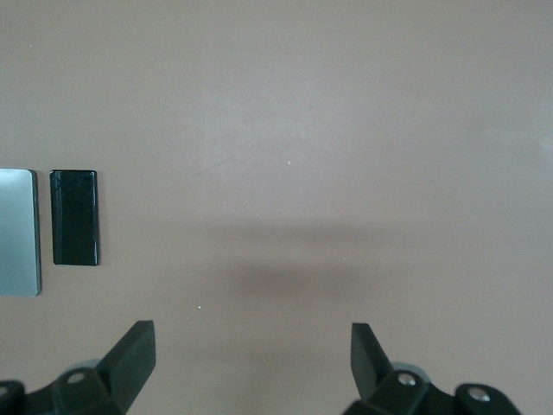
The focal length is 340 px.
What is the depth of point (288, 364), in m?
0.574
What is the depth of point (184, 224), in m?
0.548
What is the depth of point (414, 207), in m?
0.545
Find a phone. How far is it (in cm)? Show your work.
Location: (73, 188)
Endpoints: (73, 170), (76, 264)
Span in the image = √((76 - 73)² + (264 - 170)²) = 94 px
Actual span ≈ 15.6 cm
Depth = focal length · actual span / span in the image = 340 · 15.6 / 94 = 56.4 cm
